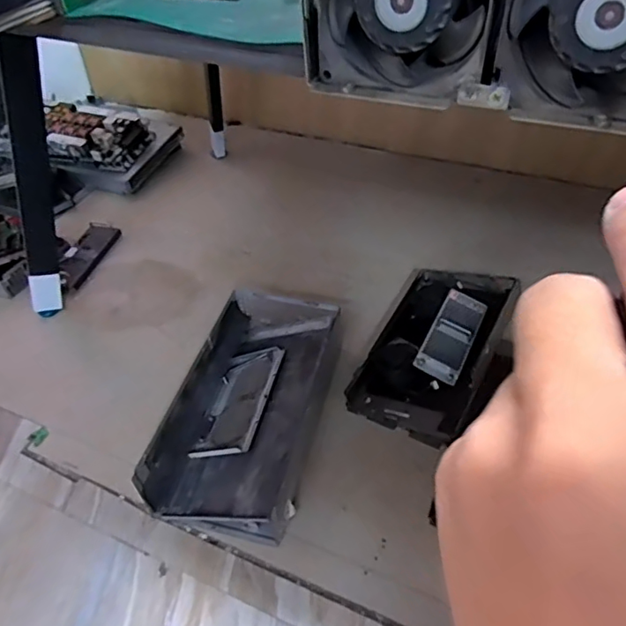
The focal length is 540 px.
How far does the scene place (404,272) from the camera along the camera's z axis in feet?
4.166

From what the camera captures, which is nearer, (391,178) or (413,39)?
(413,39)

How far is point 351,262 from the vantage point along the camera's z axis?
1.312m

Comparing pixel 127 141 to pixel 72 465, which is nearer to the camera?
pixel 72 465

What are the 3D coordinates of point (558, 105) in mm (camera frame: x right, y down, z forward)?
(109, -93, 241)

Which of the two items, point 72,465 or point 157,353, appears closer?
point 72,465

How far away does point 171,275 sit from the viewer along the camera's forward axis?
4.316 feet

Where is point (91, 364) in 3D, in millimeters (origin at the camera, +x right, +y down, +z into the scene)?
(-458, 106, 1114)

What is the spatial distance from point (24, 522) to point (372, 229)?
948 millimetres

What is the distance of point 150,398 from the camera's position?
1.041 meters

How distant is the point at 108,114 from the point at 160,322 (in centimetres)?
79.3

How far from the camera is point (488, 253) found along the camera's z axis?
1.244 meters

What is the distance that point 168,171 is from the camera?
167.5 cm

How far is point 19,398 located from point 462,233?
1027 mm

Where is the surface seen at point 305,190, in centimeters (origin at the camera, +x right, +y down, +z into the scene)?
(-1.9, -31.0, 136.1)

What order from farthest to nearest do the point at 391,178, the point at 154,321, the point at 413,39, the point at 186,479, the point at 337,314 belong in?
1. the point at 391,178
2. the point at 154,321
3. the point at 337,314
4. the point at 186,479
5. the point at 413,39

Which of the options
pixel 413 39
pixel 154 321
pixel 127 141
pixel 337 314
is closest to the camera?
pixel 413 39

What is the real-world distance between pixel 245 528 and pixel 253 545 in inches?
1.19

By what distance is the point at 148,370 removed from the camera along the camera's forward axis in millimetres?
1087

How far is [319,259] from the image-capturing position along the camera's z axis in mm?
1327

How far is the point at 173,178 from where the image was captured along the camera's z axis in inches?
65.10

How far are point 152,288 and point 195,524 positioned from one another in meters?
0.603

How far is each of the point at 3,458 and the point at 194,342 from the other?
39.8 centimetres
